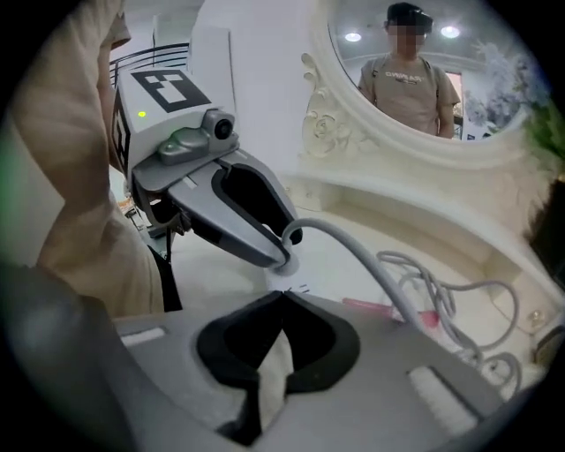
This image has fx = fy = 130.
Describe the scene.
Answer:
Two grey grippers with black-lined jaws are at work over a white dressing table, and one of them is by a grey cable. An ornate white-framed mirror behind them reflects a person in a cap and a tan T-shirt. Part of someone in tan clothing is also visible on the left.
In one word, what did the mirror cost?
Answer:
Unknown
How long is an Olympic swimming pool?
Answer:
An Olympic swimming pool is 50 metres long.
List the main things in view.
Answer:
Grippers, cable, mirror, person, white table, flowers
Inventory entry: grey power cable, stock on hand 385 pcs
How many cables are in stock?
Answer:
There are 385 pieces in stock.
depth of the table located at x=220, y=287
Answer:
168 millimeters
